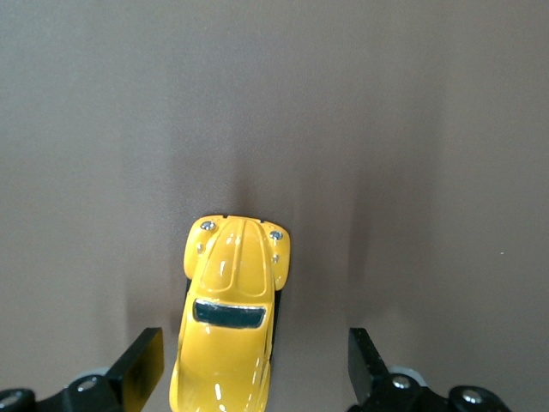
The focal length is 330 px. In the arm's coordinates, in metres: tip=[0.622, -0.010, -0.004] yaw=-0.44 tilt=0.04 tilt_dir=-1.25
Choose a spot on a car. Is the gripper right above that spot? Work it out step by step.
Car: pixel (226, 321)
Where the gripper would land: (256, 335)
Error right in the image ≈ -0.011 m
Error up in the image ≈ 0.019 m
Image right, in the arm's axes = (cos(yaw), sin(yaw)) = (cos(-0.44), sin(-0.44)) = (0.905, -0.426)
Image up, in the arm's axes = (-sin(yaw), cos(yaw)) = (0.426, 0.905)
Move = error right × image right + error up × image up = -0.011 × (0.905, -0.426) + 0.019 × (0.426, 0.905) = (-0.002, 0.022) m
Target = tip + move = (0.622, -0.010) + (-0.002, 0.022) = (0.620, 0.012) m
Length of the move = √((-0.002)² + 0.022²) = 0.022 m
Lined up (within 0.02 m)? 0.022 ≥ 0.02, so no
